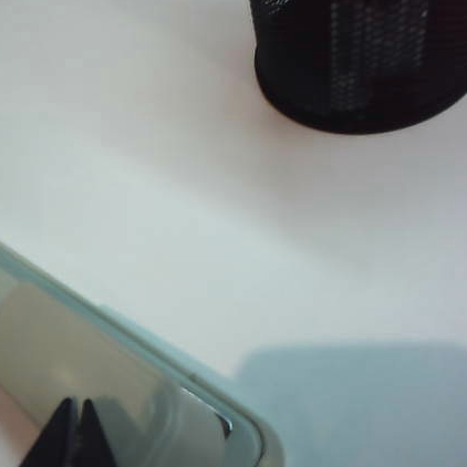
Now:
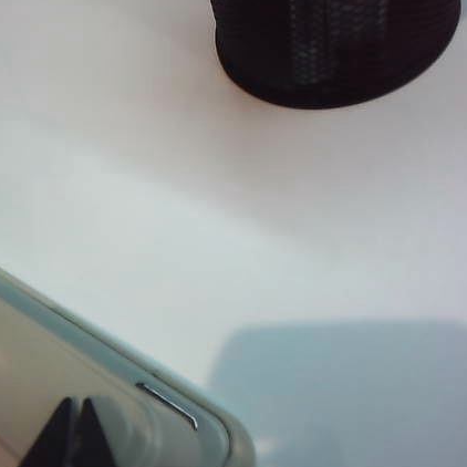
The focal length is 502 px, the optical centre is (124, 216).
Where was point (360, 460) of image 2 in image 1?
[383, 466]
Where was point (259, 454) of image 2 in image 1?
[287, 458]
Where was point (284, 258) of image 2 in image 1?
[316, 274]
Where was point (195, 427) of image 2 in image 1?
[228, 428]
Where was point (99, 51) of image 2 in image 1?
[139, 67]
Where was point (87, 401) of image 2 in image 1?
on the gripper
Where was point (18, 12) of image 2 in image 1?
[60, 25]
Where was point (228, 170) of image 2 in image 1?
[263, 189]
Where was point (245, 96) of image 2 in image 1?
[280, 119]
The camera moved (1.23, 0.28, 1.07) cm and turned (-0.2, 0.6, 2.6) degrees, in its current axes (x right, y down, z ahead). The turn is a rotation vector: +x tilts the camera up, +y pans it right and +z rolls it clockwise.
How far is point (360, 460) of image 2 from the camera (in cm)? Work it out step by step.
In image 1: (383, 466)
Lens distortion: small
Without the rotation = (383, 466) rotated by (0.2, -0.6, -2.6) degrees = (387, 451)
Disparity in x = 387 - 360 = 27 px
Pixels from centre = 387 - 124 = 263 px
Depth = (focal length * move right - pixels from centre * move ahead) / disparity = (502 * 1.23 - 263 * 1.07) / 27 = (617.46 - 281.41) / 27 = 336.05 / 27 = 12.4 cm
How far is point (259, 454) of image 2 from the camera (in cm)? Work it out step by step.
In image 1: (287, 458)
Lens distortion: small
Without the rotation = (287, 458) rotated by (0.2, -0.6, -2.6) degrees = (292, 448)
Disparity in x = 292 - 259 = 33 px
Pixels from centre = 292 - 124 = 168 px
Depth = (focal length * move right - pixels from centre * move ahead) / disparity = (502 * 1.23 - 168 * 1.07) / 33 = (617.46 - 179.76) / 33 = 437.7 / 33 = 13.3 cm
